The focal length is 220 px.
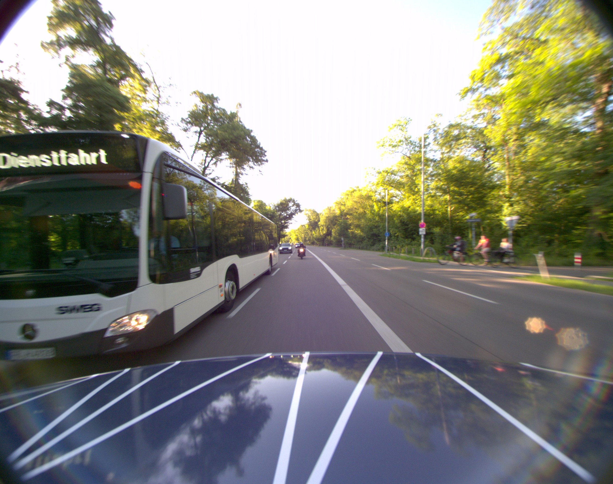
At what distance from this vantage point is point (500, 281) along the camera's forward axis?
780 cm

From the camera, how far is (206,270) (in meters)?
3.89

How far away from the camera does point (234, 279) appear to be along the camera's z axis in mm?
5513

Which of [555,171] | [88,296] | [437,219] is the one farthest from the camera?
[437,219]

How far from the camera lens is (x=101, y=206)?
271cm

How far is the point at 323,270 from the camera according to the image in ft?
40.7

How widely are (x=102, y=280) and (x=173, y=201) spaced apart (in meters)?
1.25

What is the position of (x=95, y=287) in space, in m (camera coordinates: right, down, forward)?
(-2.51, 0.51, 2.54)

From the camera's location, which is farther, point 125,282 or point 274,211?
point 274,211

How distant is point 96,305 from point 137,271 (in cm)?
58

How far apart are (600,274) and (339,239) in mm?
56671

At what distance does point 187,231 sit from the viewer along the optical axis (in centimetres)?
382

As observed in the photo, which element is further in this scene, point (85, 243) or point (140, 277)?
point (85, 243)

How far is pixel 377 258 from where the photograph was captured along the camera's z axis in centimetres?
1912

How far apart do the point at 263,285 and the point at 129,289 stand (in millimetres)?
6328

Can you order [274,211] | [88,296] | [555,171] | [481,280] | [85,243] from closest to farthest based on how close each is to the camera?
[88,296], [85,243], [481,280], [555,171], [274,211]

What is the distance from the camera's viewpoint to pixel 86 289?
2.49m

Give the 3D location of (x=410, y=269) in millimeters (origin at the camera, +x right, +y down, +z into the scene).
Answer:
(5492, 1356, 11482)

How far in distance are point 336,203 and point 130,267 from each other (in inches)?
2400

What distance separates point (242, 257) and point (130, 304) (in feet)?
12.5

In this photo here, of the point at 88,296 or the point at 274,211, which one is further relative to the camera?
the point at 274,211

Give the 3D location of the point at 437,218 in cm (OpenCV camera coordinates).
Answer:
(1718, -350, 2844)

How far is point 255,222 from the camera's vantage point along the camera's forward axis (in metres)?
7.99
